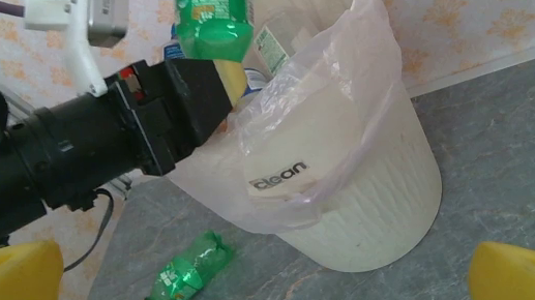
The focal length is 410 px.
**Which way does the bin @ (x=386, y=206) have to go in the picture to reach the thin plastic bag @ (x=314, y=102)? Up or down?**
Up

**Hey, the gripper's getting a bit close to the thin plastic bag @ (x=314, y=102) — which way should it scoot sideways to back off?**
Left

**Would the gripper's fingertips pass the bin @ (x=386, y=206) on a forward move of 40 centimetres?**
Yes

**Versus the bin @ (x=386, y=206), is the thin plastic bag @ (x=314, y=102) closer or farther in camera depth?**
Closer

